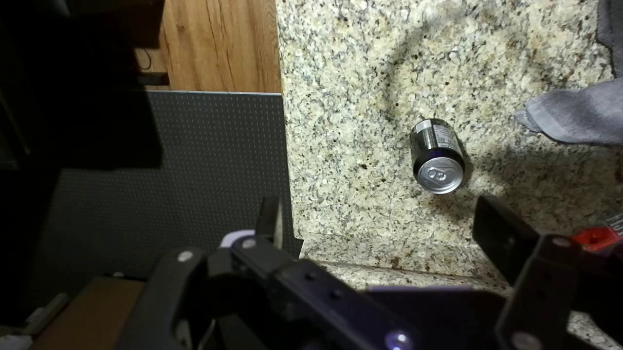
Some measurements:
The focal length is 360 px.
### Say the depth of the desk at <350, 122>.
56.5 centimetres.

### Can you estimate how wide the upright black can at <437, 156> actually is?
6.7 centimetres.

